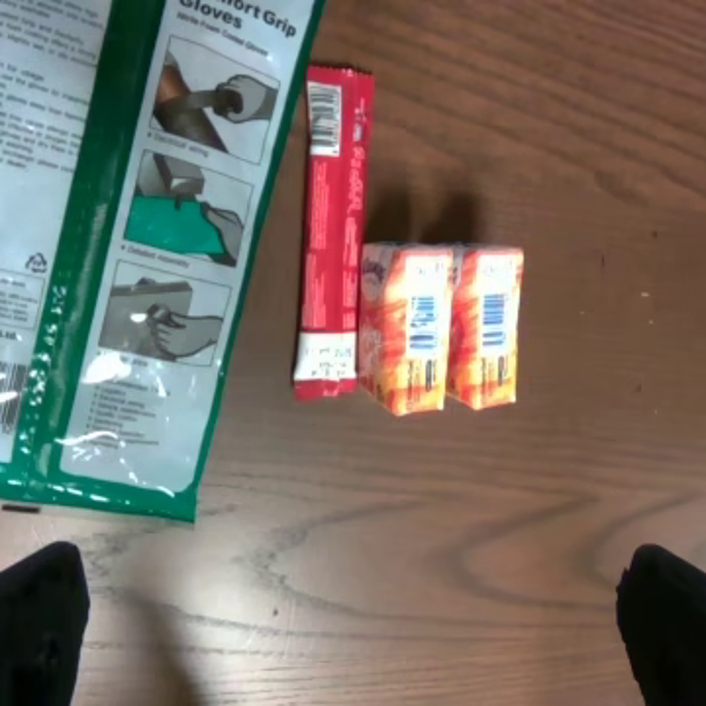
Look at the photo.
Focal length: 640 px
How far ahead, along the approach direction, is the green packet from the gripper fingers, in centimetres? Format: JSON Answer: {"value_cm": 18.5}
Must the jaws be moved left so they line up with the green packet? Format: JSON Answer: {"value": true}
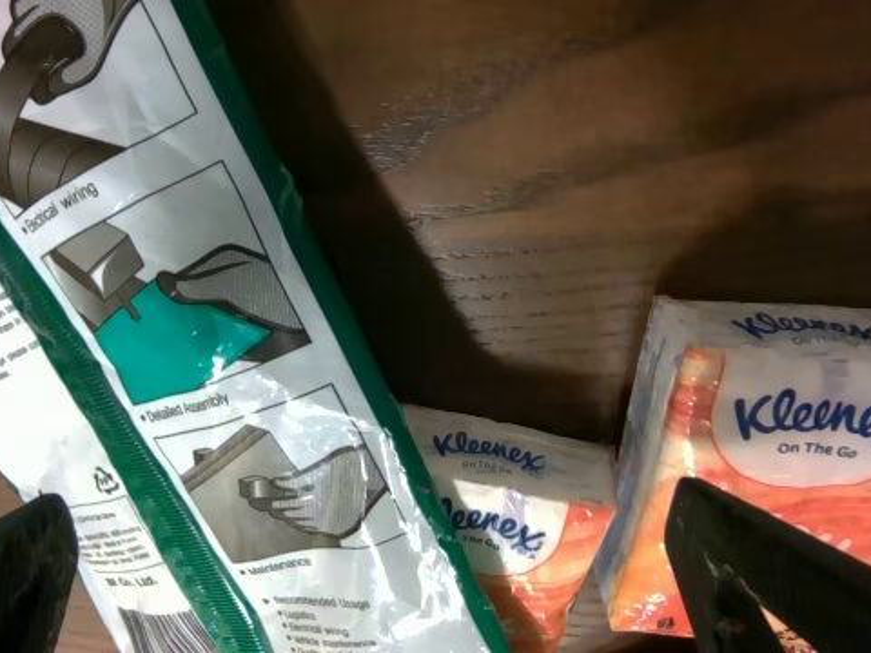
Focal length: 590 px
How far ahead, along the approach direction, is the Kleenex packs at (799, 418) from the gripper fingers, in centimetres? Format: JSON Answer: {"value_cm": 1.6}
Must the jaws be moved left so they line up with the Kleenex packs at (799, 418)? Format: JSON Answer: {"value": false}
